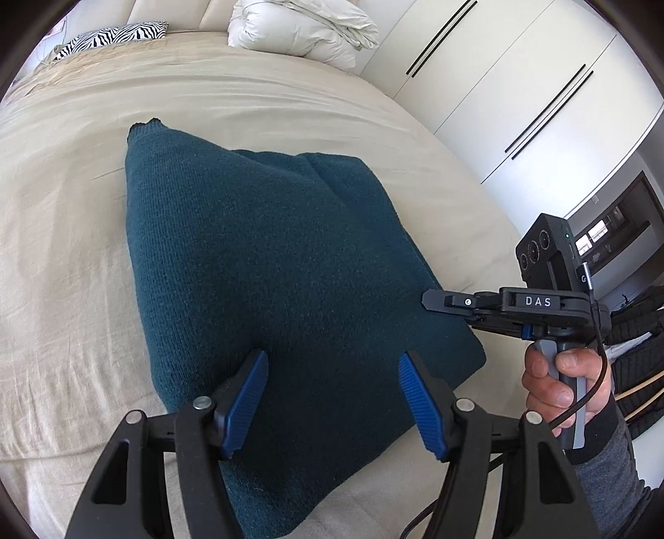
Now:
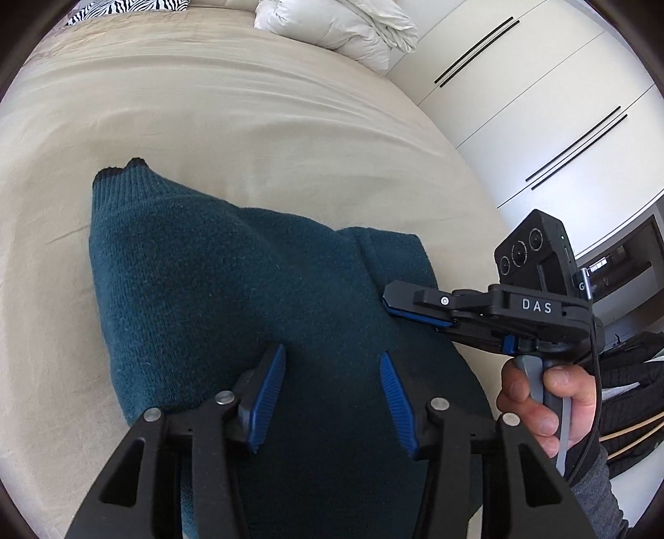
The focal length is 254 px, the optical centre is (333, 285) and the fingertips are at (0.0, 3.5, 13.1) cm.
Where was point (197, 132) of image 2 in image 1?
[190, 121]
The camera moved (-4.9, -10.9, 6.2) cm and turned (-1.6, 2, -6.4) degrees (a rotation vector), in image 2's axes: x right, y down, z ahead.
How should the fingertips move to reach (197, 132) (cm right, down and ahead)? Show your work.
In image 1: (190, 121)
Lens distortion: too large to triangulate
Estimated depth ≈ 16.4 cm
Right of the camera ≈ -11.6 cm
Down from the camera ≈ -13.1 cm
From the fingertips = (right, down, depth) - fingertips = (-11.6, -13.1, 16.4) - (0.0, 3.5, 13.1) = (-11.6, -16.6, 3.3) cm
Between the fingers? no
